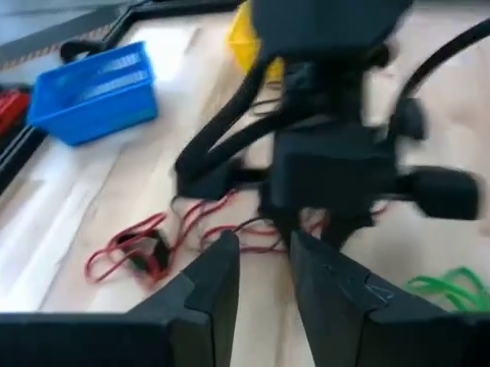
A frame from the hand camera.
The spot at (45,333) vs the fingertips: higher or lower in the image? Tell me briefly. In the image, the spot at (45,333) appears lower than the fingertips.
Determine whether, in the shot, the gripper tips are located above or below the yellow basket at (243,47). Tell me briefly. The gripper tips appear below the yellow basket at (243,47) in the shot.
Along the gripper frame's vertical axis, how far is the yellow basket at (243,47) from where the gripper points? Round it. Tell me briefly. The gripper should go 8 centimetres up.
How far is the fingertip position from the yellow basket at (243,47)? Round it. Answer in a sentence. The Euclidean distance from the gripper fingertips to the yellow basket at (243,47) is 35 centimetres.
